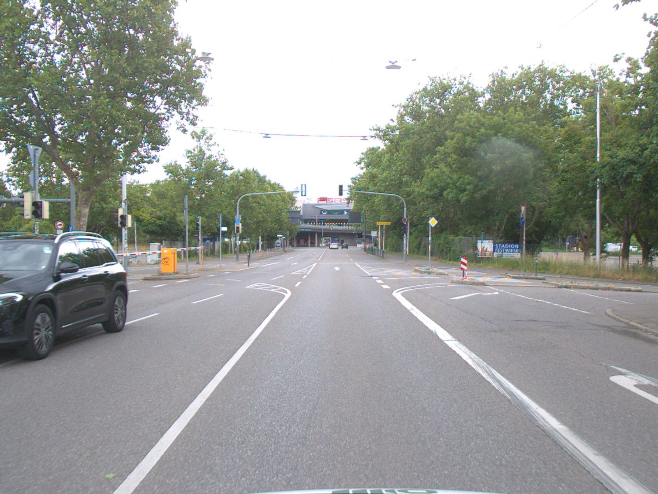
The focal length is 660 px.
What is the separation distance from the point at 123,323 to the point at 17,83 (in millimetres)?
20936

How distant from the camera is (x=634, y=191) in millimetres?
40907

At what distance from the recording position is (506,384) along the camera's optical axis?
289 inches

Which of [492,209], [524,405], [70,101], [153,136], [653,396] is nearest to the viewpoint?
[524,405]

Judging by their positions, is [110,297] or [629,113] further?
[629,113]

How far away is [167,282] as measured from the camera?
27.1 m

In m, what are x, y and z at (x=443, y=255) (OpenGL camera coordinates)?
(10.83, -0.71, -62.70)

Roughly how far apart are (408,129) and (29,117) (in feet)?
142

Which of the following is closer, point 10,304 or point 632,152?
point 10,304

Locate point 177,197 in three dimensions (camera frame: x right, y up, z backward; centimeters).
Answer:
(-1479, 460, -6512)

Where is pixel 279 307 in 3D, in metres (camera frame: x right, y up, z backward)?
(-1.15, -1.36, -15.64)

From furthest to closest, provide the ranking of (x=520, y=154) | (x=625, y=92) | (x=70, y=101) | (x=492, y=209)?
(x=492, y=209)
(x=520, y=154)
(x=625, y=92)
(x=70, y=101)

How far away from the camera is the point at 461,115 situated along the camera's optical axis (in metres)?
59.4

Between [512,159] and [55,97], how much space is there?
1127 inches

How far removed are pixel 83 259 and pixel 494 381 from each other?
285 inches

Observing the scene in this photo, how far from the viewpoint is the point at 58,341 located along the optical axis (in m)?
9.52

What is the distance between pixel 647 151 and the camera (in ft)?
115

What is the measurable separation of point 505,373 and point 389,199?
57.9 m

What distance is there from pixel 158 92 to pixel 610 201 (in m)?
27.6

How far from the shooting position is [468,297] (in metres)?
19.7

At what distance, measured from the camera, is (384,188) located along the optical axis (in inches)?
2675

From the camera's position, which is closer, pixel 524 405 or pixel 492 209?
pixel 524 405

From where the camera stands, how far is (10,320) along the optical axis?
9.01 m
